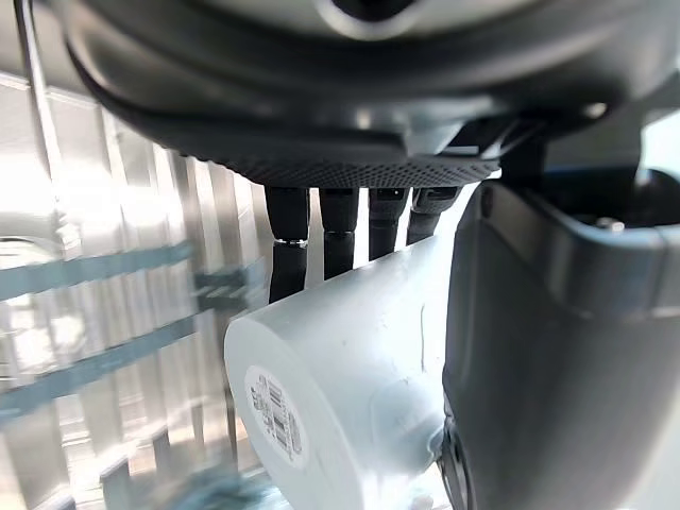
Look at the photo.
How far is the cup at (352,360) from me, looking through this camera (centimeters)? Tell me briefly.
Somewhere near 7.4 cm.
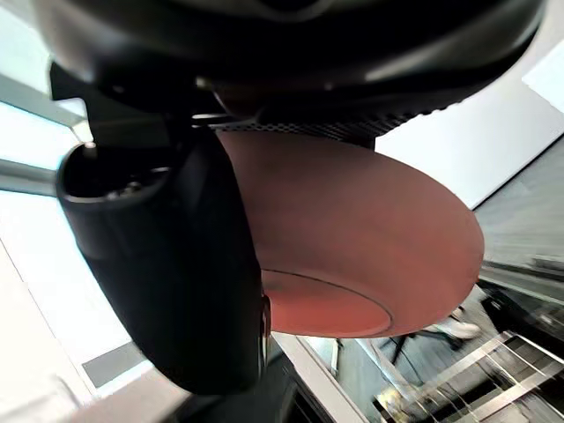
How far is the dish at (353,256) from me, looking through this camera (centimeters)? Tell me briefly.
Somewhere near 8.4 cm.
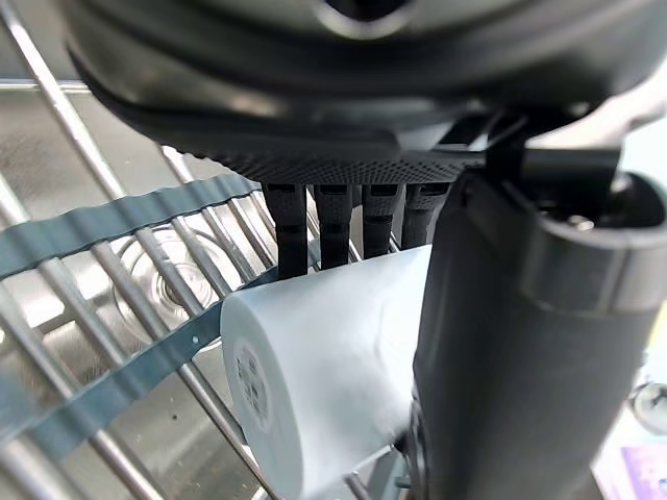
How far is the cup at (334,365) from me, looking through this camera (centimeters)? Tell me briefly.
Somewhere near 7.5 cm.
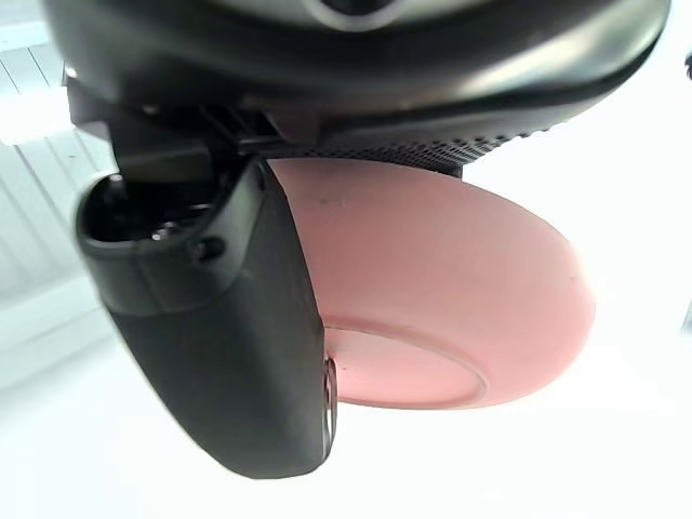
How far is point (276,82) from me, looking through this camera (centimeters)? Tell me briefly.
Somewhere near 4.5 cm.
